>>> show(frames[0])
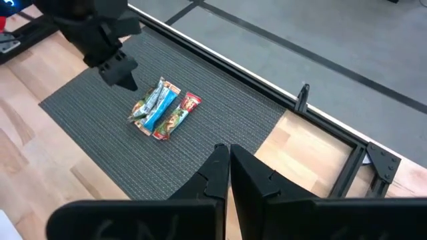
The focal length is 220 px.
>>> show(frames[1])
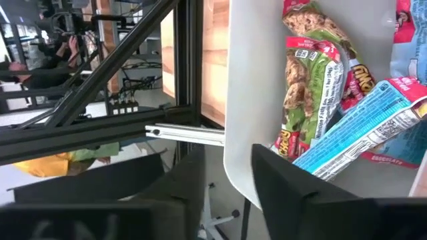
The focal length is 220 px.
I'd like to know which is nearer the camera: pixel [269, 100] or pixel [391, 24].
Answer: That's pixel [391, 24].
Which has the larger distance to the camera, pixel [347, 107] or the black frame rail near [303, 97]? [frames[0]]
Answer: Pixel [347, 107] is the farther one.
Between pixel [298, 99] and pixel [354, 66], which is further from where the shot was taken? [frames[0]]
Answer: That's pixel [354, 66].
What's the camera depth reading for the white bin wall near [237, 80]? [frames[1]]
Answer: Its depth is about 194 mm.
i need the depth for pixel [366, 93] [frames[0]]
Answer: Depth: 1533 mm.
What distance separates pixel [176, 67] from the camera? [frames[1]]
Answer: I'd say 423 mm.
